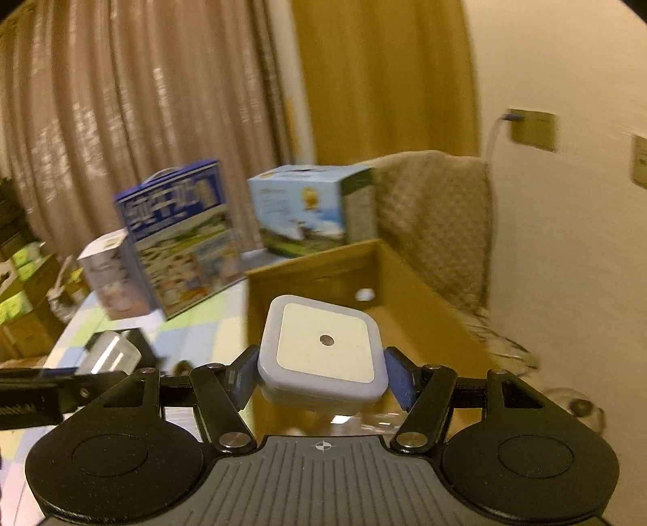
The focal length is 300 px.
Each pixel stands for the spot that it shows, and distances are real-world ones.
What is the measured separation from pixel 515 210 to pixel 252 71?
1285mm

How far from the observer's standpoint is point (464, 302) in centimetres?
90.2

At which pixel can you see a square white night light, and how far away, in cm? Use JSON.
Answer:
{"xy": [321, 347], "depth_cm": 12.3}

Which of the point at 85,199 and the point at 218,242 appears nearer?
the point at 218,242

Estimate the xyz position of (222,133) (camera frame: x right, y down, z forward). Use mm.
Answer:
(-497, -738, 1345)

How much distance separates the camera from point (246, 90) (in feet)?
4.065

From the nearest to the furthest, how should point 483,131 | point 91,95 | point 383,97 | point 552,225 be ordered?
point 552,225 < point 383,97 < point 483,131 < point 91,95

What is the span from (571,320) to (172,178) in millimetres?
932

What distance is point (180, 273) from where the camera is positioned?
1.888ft

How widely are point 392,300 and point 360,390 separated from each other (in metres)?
0.369

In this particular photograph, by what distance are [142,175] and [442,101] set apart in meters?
1.418

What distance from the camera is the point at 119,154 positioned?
1.257 m

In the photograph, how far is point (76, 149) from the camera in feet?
3.865

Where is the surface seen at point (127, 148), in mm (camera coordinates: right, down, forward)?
(-1016, -693, 1244)

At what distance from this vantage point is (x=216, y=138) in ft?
4.465

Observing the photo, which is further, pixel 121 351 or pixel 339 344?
pixel 121 351

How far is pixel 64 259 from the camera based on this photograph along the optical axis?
1.441 metres

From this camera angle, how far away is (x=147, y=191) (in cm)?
47.9
